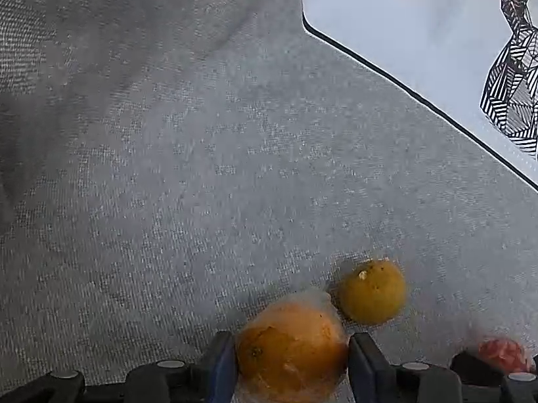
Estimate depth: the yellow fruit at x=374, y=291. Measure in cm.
19.3 cm.

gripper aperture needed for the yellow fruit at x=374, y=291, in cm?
2.9 cm.

